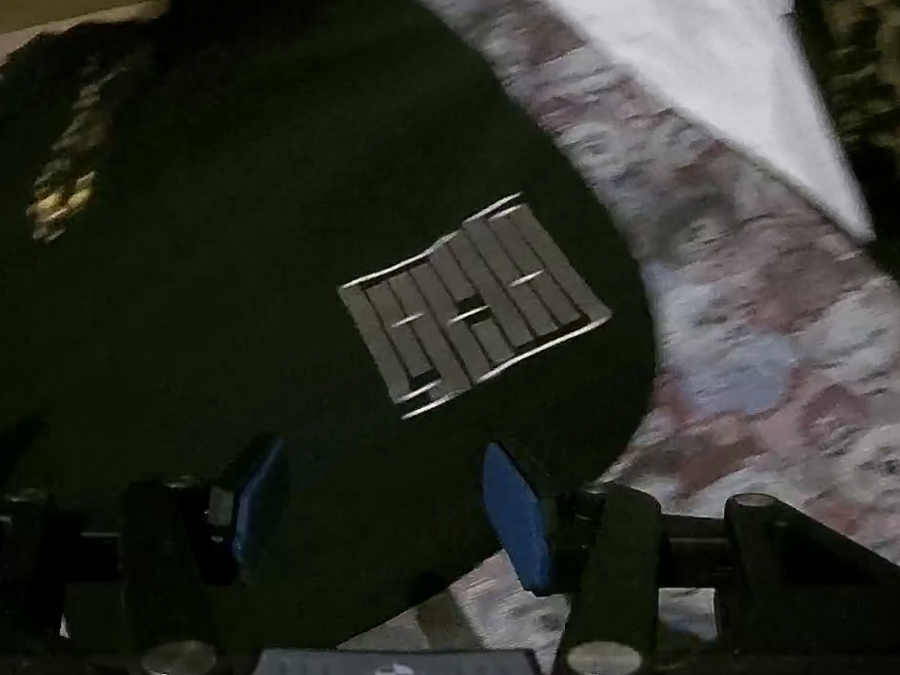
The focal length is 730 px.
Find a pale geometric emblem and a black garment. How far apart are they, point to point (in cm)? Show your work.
Pale geometric emblem: at (489, 294), depth ≈ 27.3 cm
Black garment: at (311, 128), depth ≈ 34.9 cm
Offset in the image plane ≈ 11.0 cm
Depth offset = 34.9 - 27.3 = 7.6 cm
Distance = √(offset in the image plane² + depth offset²) = √(11.0² + 7.6²) = 13.4 cm
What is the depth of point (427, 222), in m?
0.30
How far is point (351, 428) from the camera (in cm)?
25.9
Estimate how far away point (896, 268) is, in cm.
21.6
